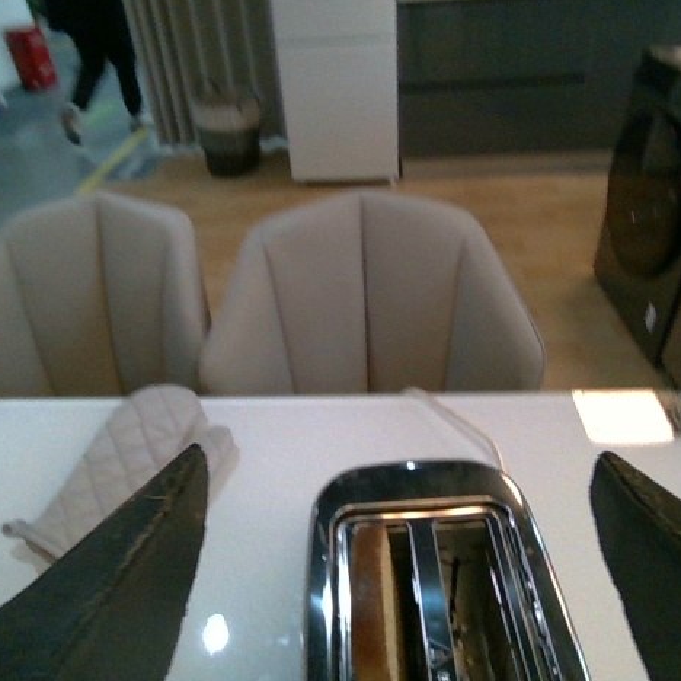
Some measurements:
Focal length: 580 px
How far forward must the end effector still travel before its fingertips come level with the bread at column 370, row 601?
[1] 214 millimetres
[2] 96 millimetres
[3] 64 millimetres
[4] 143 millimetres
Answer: 4
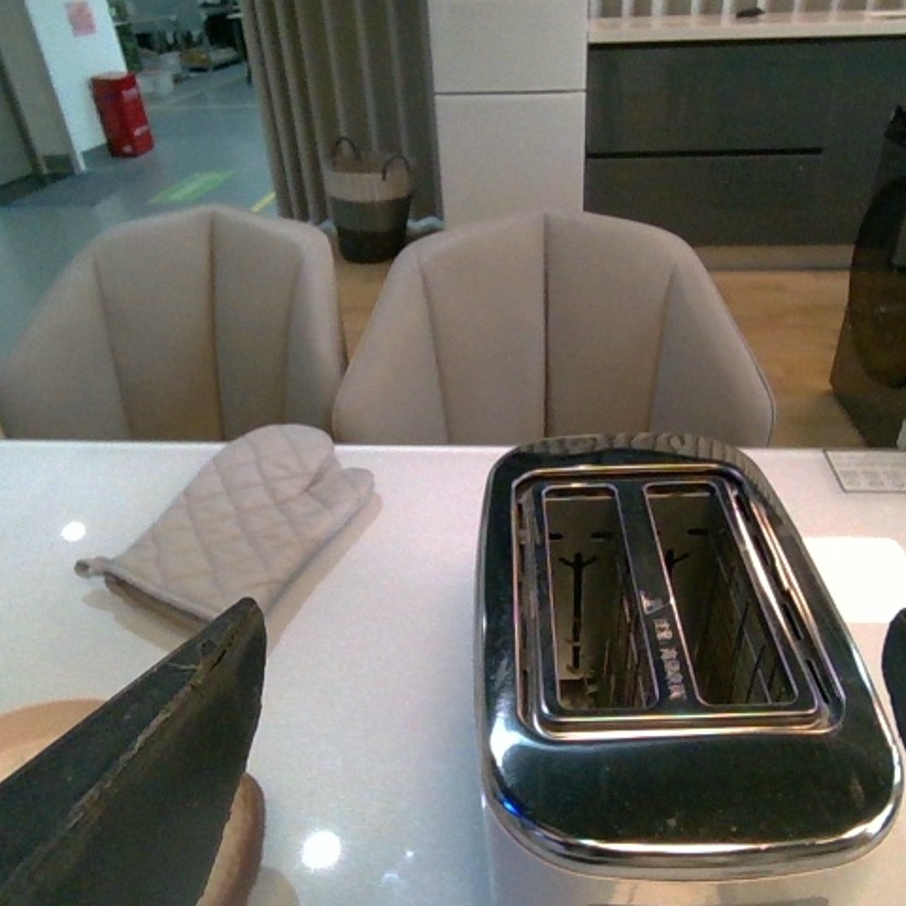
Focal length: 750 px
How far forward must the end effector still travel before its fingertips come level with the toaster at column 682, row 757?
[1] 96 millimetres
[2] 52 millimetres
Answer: 1
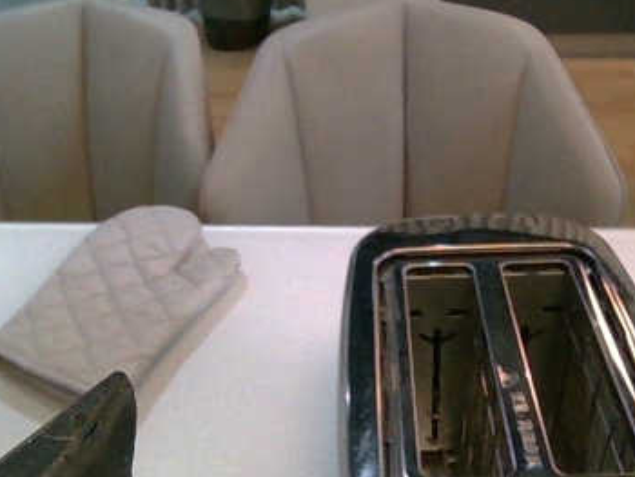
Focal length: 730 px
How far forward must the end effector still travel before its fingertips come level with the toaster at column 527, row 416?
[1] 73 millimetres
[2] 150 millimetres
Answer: 2
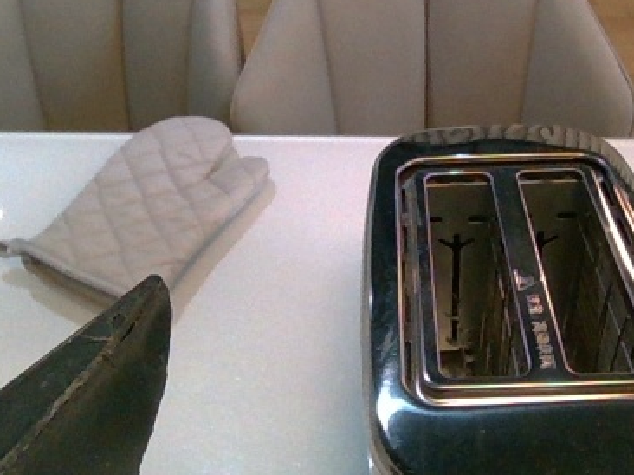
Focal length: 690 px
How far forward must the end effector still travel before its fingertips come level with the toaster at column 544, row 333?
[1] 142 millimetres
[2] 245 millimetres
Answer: 1
